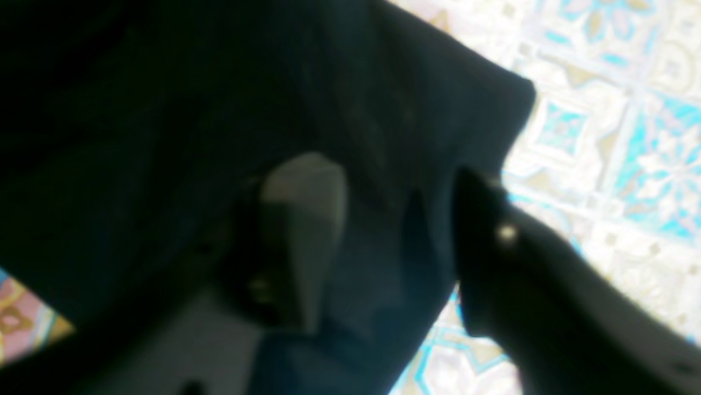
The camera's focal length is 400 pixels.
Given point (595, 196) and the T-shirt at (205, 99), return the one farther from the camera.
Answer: Point (595, 196)
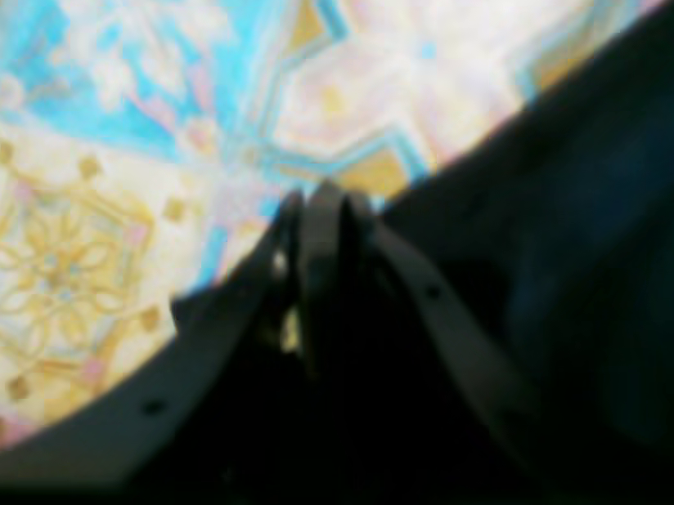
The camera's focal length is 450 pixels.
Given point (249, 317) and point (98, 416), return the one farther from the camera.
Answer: Point (249, 317)
